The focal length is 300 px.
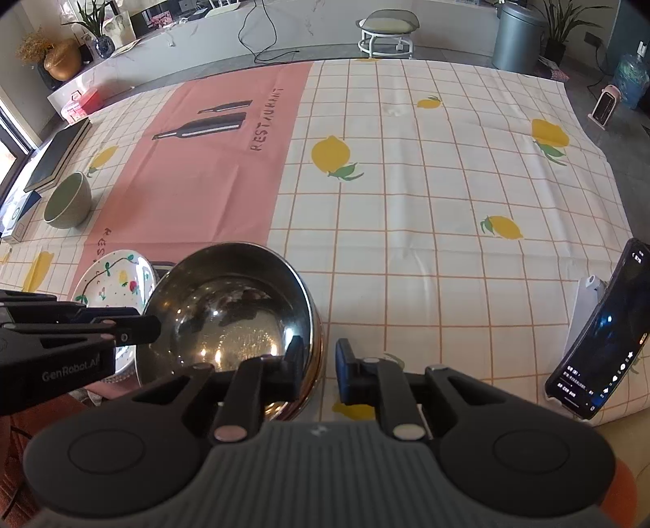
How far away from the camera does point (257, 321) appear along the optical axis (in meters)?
0.181

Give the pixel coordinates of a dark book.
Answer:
(56,156)

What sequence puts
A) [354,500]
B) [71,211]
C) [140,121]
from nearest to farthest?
[354,500]
[71,211]
[140,121]

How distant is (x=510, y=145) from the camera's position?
1.113ft

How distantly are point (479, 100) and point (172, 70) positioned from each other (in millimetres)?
1874

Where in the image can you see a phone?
(601, 337)

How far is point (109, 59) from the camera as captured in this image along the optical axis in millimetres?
1246

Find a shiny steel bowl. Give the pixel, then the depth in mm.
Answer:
[227, 309], 185 mm

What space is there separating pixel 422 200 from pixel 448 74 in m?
0.329

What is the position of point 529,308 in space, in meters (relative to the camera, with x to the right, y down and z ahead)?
(0.206, 0.035, 0.247)

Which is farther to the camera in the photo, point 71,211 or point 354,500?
point 71,211

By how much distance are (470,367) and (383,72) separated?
0.480m

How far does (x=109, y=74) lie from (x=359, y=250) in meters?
2.248

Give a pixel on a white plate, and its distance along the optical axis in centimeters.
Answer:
[118,280], 29.0 centimeters

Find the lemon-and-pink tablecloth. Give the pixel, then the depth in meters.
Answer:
(406, 182), 0.326 meters

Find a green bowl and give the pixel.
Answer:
(67, 201)

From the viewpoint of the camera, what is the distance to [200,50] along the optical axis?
133.0 centimetres

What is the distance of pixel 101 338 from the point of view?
111 mm

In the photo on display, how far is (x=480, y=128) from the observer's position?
35.7 cm

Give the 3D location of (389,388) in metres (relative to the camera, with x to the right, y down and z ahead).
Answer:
(0.019, 0.031, 0.077)

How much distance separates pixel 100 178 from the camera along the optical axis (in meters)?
0.418

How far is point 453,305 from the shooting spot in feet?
0.852

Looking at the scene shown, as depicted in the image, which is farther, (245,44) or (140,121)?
(245,44)
